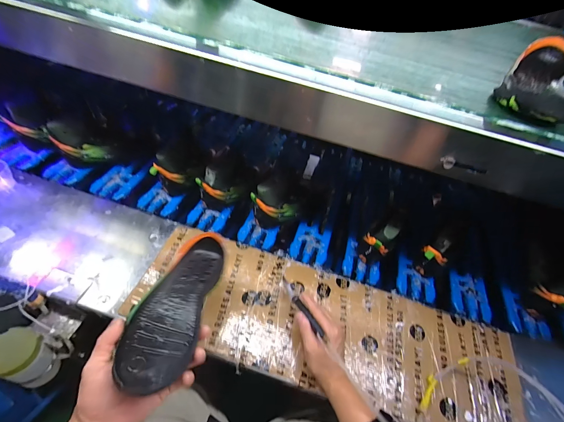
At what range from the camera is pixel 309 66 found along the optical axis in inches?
16.29

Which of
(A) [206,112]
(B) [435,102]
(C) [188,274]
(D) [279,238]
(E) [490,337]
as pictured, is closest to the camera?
(B) [435,102]

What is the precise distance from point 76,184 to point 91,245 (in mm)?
285

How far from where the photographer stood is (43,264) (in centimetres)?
59.3

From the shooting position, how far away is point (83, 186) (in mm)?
812

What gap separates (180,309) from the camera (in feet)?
1.358

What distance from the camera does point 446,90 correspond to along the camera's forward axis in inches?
16.81

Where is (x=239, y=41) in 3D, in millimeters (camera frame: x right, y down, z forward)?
(-66, -269, 447)

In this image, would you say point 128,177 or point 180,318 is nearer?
point 180,318

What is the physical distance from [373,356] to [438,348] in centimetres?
15.0

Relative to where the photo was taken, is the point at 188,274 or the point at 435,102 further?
the point at 188,274

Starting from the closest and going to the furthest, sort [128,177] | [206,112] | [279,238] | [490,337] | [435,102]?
[435,102], [490,337], [128,177], [206,112], [279,238]

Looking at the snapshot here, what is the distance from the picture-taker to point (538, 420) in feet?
1.581

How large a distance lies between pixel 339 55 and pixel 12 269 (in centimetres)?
76.1

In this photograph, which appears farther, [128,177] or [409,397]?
[128,177]

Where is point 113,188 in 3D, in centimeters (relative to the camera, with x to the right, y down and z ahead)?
(-46.5, -6.0, 78.1)

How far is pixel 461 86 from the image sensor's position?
0.451 metres

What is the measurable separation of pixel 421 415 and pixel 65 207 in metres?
0.884

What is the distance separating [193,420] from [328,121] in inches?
37.51

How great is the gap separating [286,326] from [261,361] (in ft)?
0.260

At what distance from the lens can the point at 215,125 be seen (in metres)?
1.066

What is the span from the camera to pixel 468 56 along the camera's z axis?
0.548m

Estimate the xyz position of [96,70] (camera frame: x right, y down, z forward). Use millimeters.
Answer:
(-602, -458, 939)
